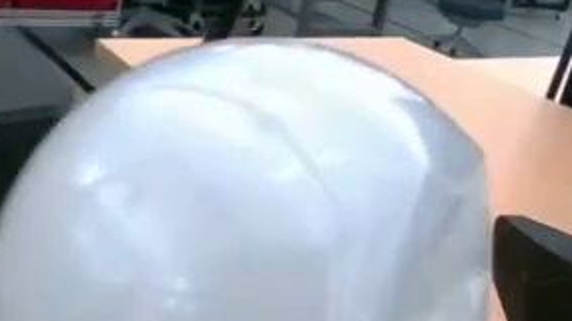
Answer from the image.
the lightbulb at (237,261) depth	3 in
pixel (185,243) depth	3 in
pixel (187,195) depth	3 in
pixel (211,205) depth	3 in
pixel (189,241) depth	3 in
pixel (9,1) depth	117 in
